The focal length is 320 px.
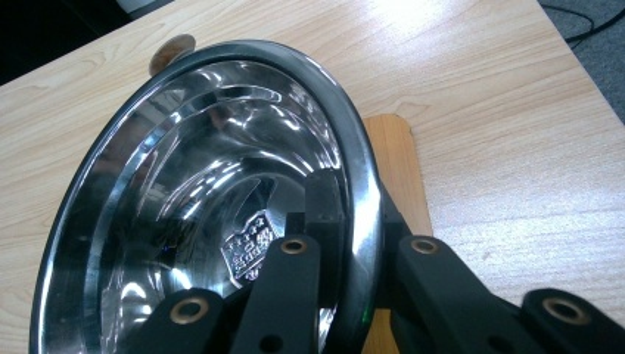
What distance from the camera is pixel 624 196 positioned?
0.391 feet

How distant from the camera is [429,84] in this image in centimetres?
17.1

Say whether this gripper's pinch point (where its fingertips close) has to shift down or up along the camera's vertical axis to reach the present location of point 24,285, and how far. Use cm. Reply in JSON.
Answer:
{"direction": "down", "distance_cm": 6.9}

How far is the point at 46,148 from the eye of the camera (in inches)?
11.42

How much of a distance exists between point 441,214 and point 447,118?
50 mm

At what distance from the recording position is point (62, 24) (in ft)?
4.088

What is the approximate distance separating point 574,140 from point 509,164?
0.027m

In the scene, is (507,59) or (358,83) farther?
(358,83)

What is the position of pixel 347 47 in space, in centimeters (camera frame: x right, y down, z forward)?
(2.3, -8.2, 20.5)

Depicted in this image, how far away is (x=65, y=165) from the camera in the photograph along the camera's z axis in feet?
0.872

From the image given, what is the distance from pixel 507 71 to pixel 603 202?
0.241 feet

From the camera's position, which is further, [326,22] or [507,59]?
[326,22]

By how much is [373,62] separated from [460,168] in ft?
0.278

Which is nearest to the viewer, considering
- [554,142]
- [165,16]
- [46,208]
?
[554,142]

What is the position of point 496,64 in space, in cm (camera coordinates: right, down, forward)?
(9.3, -5.7, 16.1)

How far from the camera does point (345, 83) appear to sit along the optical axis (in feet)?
0.633

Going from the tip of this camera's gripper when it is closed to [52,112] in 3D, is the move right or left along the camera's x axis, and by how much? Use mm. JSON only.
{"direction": "left", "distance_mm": 268}

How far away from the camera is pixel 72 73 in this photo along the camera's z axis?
0.340 m

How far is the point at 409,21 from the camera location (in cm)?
19.5

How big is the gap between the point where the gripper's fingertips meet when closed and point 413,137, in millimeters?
69

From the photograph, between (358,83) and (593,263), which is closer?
(593,263)

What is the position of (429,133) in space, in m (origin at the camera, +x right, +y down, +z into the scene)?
(0.058, -0.021, 0.159)

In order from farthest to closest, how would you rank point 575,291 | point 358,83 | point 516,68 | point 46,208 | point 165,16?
point 165,16
point 46,208
point 358,83
point 516,68
point 575,291

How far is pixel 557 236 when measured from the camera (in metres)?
0.122

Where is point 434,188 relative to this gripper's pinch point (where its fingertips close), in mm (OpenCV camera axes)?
(47, -1, 34)

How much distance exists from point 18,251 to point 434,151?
0.300 meters
